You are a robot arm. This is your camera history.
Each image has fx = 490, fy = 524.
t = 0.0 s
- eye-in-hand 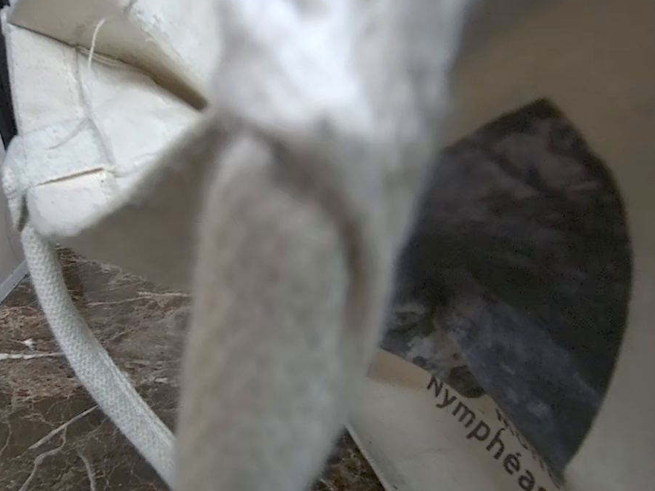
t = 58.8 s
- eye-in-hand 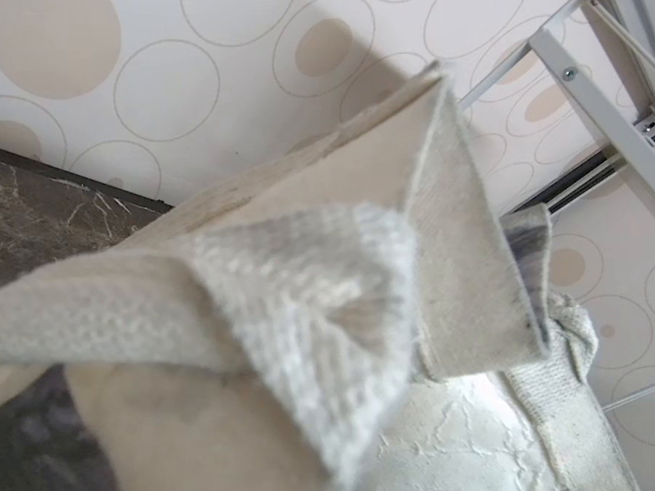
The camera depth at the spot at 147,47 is 16.7 inches.
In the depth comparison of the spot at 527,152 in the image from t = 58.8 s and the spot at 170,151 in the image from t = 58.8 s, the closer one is the spot at 170,151 in the image from t = 58.8 s.
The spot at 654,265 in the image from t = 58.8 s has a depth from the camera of 32.4 inches.
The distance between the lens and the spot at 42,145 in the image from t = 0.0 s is 5.2 inches.
